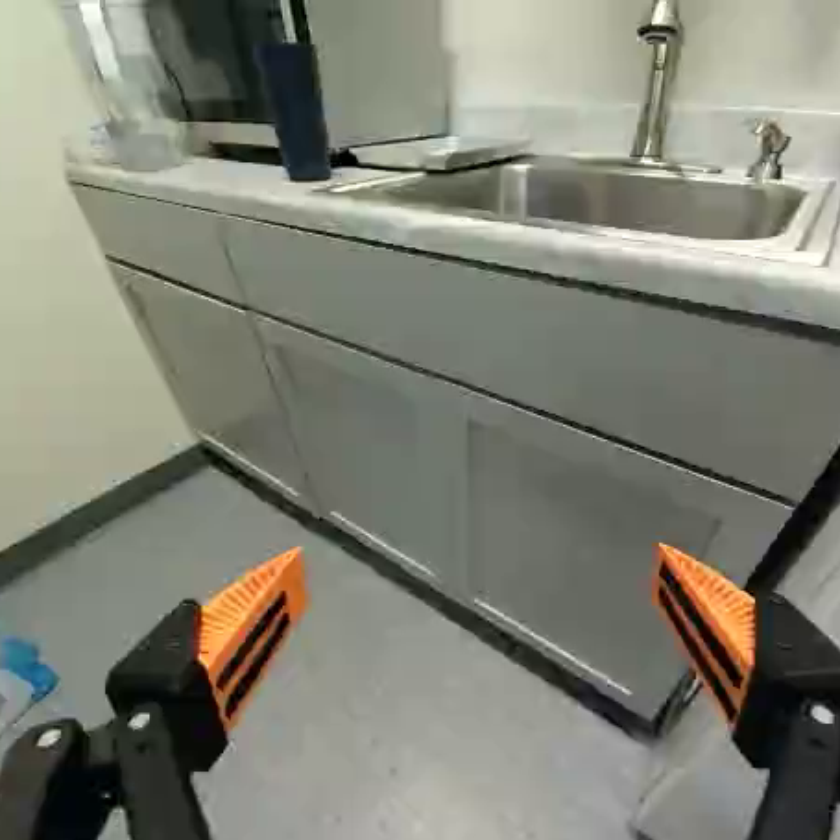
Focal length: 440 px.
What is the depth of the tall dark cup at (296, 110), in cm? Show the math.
Actual size: about 7.4 cm
Edges: (271, 115), (322, 107)
Size in the image = sqrt((322 - 271)^2 + (115 - 107)^2) = 52 px
Distance from the camera = focal length * actual size / size in the image = 440 * 7.4 / 52 = 62.6 cm
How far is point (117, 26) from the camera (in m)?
0.658
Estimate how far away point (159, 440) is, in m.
1.274
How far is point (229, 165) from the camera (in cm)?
82.9
